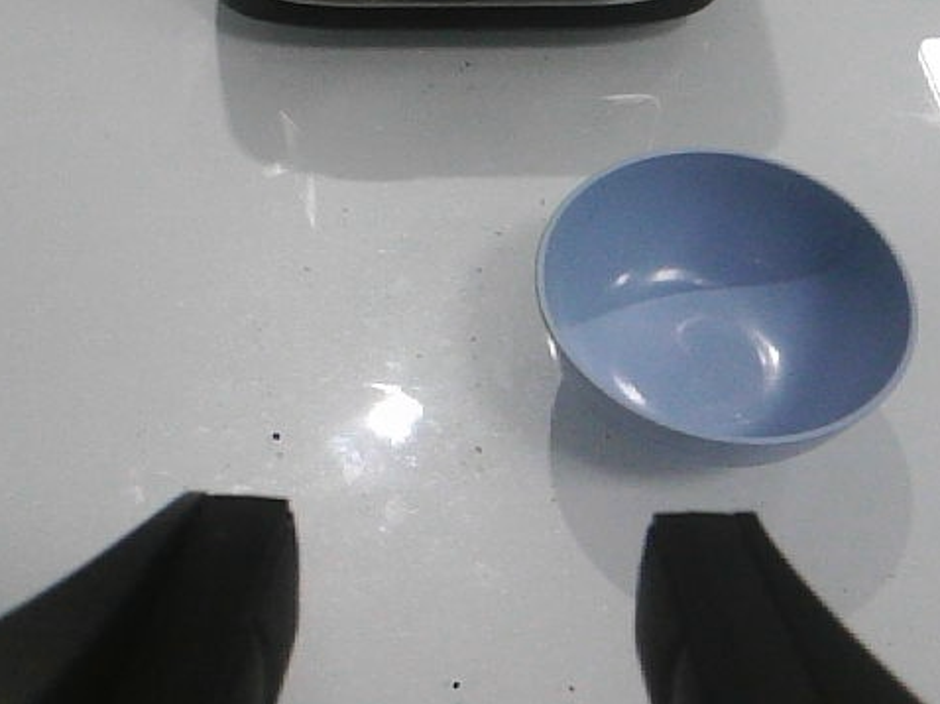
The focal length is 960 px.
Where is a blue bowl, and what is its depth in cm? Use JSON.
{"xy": [720, 293], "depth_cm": 40.5}
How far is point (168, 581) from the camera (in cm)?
9.8
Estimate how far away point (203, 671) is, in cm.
8.7
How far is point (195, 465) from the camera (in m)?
0.363
